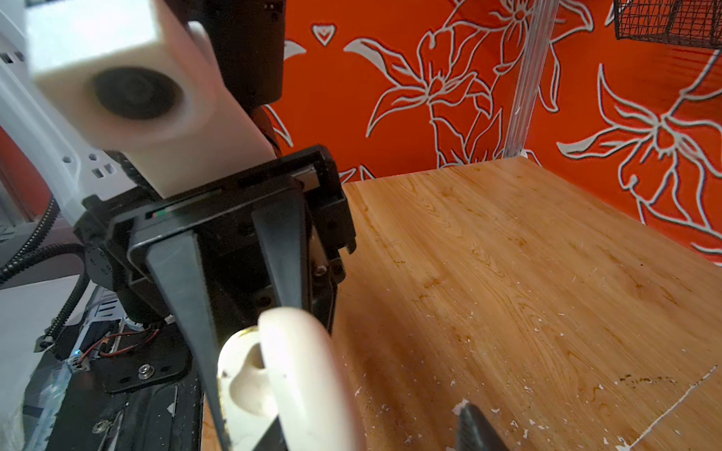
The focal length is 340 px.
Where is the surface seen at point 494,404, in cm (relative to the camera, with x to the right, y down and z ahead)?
(12.8, 16.1, 31.6)

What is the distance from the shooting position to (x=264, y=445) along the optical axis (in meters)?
0.078

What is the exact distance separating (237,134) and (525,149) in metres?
0.869

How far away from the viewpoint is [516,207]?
622 millimetres

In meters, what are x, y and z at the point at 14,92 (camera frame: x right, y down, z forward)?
(-0.285, -0.102, 0.297)

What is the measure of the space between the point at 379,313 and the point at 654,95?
0.589 m

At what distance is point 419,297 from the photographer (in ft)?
1.427

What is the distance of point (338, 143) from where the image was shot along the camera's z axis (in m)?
0.726

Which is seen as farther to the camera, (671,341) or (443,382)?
(671,341)

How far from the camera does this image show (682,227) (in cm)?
54.0

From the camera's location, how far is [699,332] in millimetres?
379

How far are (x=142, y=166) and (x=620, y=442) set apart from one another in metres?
0.400

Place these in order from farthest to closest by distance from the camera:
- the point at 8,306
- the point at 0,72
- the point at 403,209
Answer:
the point at 403,209, the point at 8,306, the point at 0,72

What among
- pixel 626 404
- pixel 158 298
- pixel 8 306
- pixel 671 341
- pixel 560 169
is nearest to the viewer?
pixel 158 298

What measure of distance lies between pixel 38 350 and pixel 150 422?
0.165m

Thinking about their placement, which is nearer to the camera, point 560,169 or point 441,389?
point 441,389

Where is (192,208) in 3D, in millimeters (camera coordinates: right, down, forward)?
(-70, -7, 144)

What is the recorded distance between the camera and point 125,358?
0.362 metres

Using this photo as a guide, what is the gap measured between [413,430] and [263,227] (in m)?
0.251

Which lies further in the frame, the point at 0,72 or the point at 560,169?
the point at 560,169

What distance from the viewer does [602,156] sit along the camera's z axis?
0.656 metres

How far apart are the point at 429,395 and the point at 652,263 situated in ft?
1.356

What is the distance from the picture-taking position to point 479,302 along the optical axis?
0.427 m
